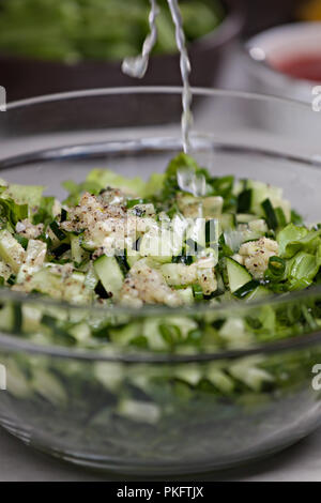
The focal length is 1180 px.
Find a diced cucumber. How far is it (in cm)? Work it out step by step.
Location: (109, 274)
Opposite edges: (102, 255), (117, 295)
Size in the image = √((117 − 102)² + (295 − 255)²) = 43 px
Real size ≈ 2.4 cm
Distance from the camera = focal length × real size ÷ size in the image = 1180 × 2.4 ÷ 43 = 65.9 cm
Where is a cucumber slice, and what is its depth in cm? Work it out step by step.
Location: (32, 259)
Opposite edges: (20, 282), (42, 241)
Size in the image = √((42 − 20)² + (282 − 241)²) = 47 px
Real size ≈ 2.7 cm
Distance from the camera = focal length × real size ÷ size in the image = 1180 × 2.7 ÷ 47 = 67.8 cm
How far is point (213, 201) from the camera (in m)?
0.79
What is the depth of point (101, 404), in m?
0.61
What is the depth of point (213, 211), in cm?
78.8
